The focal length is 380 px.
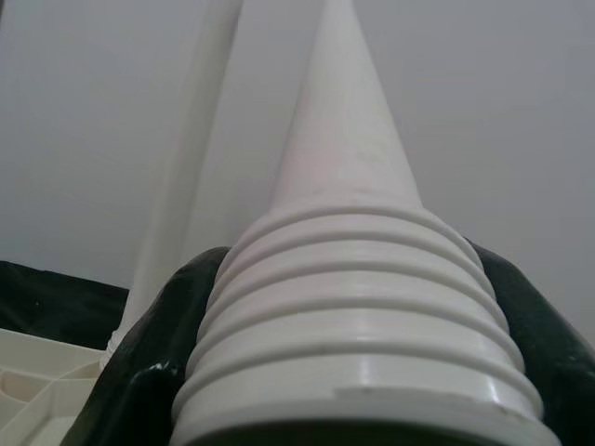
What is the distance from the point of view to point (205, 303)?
70 mm

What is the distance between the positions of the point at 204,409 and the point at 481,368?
0.043m

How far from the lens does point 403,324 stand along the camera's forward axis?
56mm

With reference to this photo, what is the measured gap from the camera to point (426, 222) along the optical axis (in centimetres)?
6.3

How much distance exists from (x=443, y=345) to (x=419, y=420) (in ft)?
0.037

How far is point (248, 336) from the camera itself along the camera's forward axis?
0.059 metres

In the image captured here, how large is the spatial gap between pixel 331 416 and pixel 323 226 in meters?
0.027

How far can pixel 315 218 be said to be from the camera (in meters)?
0.061

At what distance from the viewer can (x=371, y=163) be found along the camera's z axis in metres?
0.069

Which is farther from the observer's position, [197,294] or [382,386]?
[197,294]

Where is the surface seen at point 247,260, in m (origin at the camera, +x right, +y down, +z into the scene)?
(-0.008, 0.007, 0.063)

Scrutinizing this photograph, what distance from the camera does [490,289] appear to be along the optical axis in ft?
0.218

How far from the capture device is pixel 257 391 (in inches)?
2.10

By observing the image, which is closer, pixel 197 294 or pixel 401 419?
pixel 401 419

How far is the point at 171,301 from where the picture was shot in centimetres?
6.9

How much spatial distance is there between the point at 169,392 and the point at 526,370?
0.060m

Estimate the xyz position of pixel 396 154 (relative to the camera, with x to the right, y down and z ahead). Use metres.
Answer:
(0.020, -0.012, 0.074)

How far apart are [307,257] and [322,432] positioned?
0.95 inches

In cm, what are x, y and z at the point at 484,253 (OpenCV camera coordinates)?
(3.8, 0.7, 7.5)
